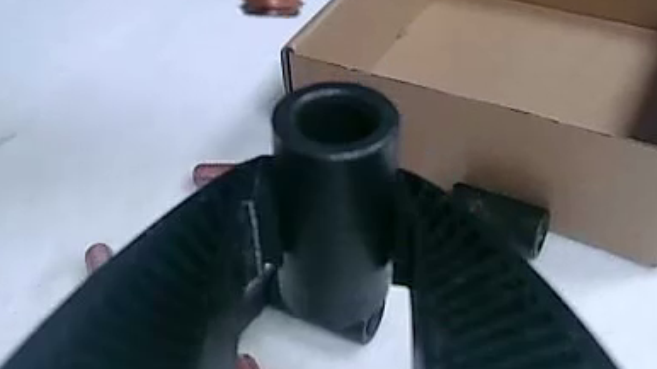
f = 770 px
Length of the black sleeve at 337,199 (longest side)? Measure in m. 0.045 m
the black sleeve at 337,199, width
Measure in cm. 2.0 cm
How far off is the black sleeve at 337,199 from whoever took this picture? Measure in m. 0.121 m
